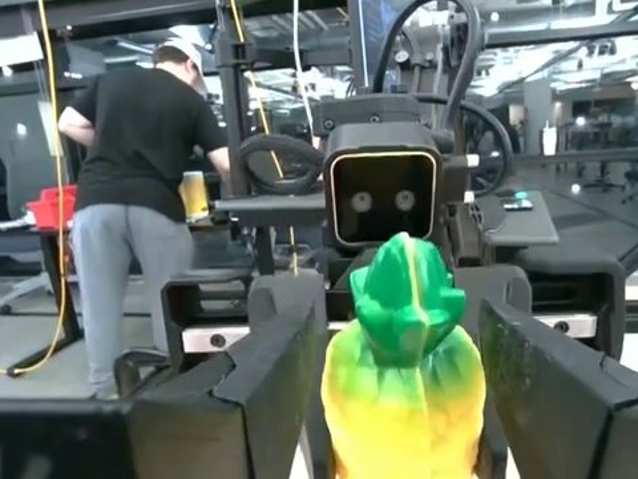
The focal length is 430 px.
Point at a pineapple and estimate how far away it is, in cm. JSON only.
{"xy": [400, 359], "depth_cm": 9.0}
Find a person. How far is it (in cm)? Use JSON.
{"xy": [138, 200], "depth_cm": 162.1}
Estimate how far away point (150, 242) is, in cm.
165.9
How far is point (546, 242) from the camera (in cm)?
83.9
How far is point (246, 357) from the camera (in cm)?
7.2
